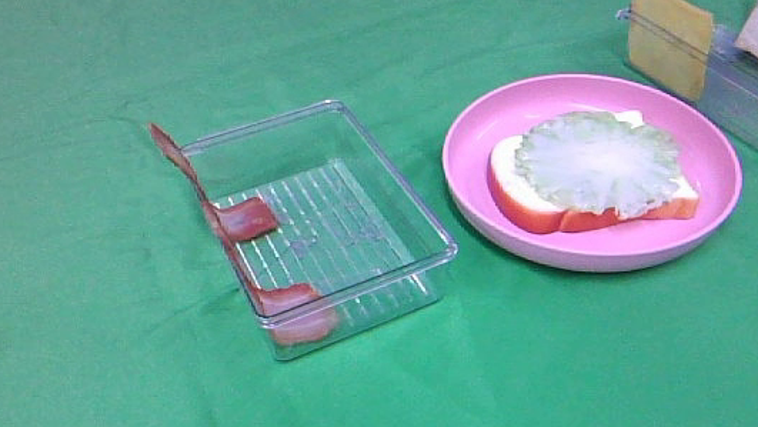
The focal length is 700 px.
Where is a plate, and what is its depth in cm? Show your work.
Pixel: (631, 246)
Edges: (444, 149), (737, 197)
Size in pixels = sqrt((737 - 444)^2 + (197 - 149)^2) = 297 px
Real size ≈ 20.6 cm
Distance = focal length * real size / size in pixels = 700 * 20.6 / 297 = 48.6 cm
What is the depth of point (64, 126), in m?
0.625
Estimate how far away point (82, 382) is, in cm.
44.2
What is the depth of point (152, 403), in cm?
42.9
